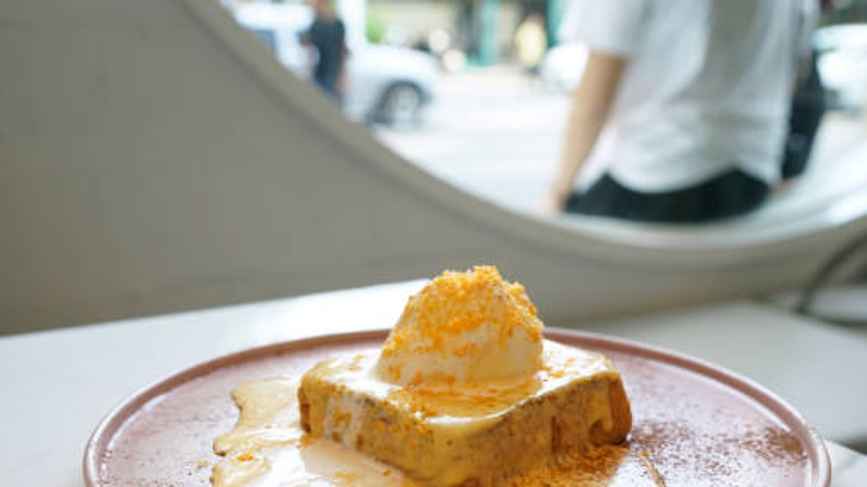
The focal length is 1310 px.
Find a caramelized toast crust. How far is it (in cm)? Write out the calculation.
Pixel: (469, 419)
Opposite edges: (302, 419), (629, 416)
Apparent size = √((629 - 302)² + (419 - 416)²) = 327 px
Physical size ≈ 11.5 cm
Depth = focal length · physical size / apparent size = 1310 · 11.5 / 327 = 46.1 cm
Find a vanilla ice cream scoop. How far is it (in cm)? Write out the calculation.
Pixel: (464, 332)
Opposite edges: (382, 351), (537, 315)
Apparent size = √((537 - 382)² + (351 - 315)²) = 159 px
Physical size ≈ 5.8 cm
Depth = focal length · physical size / apparent size = 1310 · 5.8 / 159 = 47.8 cm
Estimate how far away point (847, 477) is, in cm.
47.3
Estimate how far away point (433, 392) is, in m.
0.468
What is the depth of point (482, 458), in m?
0.435
